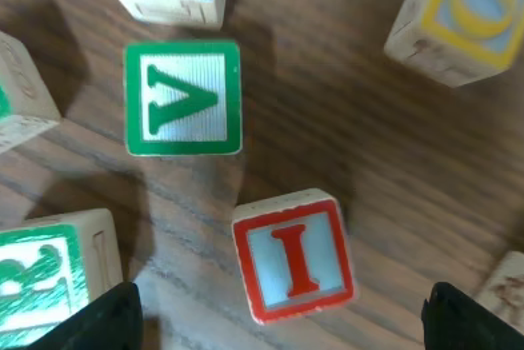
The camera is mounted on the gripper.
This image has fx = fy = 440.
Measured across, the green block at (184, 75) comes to 3.0 centimetres.
